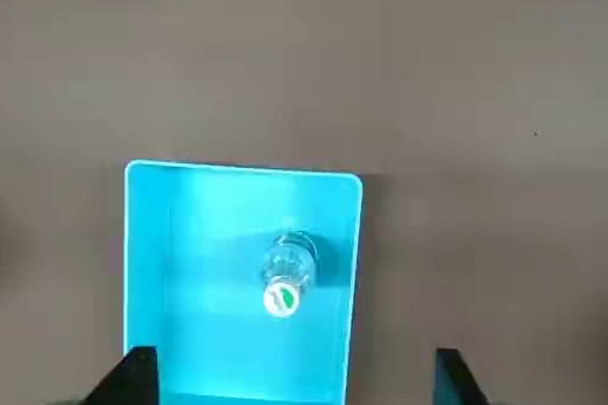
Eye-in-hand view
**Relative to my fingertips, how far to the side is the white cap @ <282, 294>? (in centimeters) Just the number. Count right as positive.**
-3.4

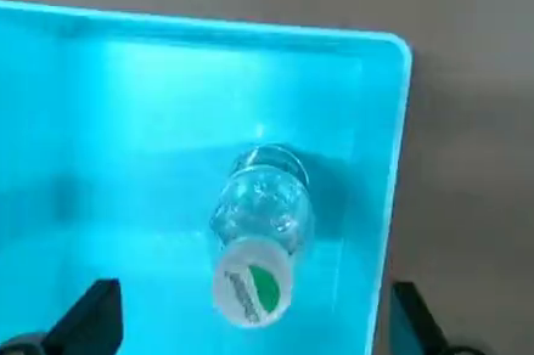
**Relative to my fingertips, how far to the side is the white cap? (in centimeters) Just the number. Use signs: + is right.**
-0.4

